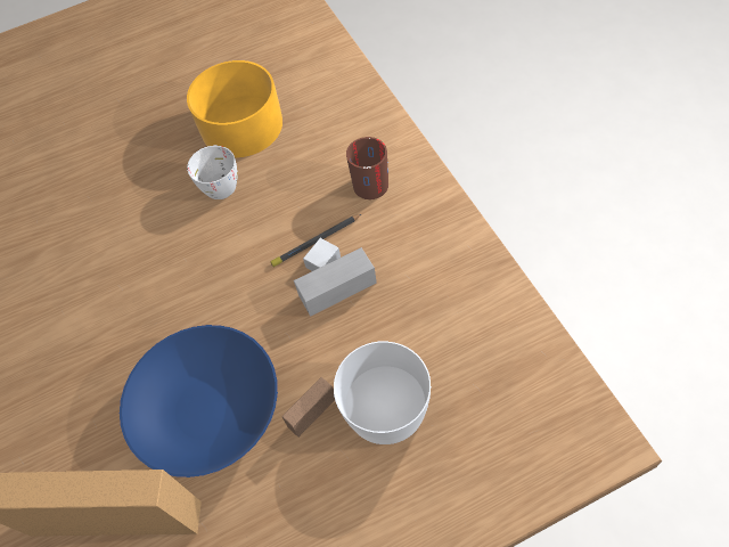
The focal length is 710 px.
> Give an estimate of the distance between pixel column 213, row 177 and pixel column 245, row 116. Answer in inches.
about 4.9 inches
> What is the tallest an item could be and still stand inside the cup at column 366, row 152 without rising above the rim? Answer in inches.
about 2.6 inches
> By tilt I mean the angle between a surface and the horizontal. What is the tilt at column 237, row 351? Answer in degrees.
about 43 deg
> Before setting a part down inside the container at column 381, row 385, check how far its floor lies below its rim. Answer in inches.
about 2.2 inches
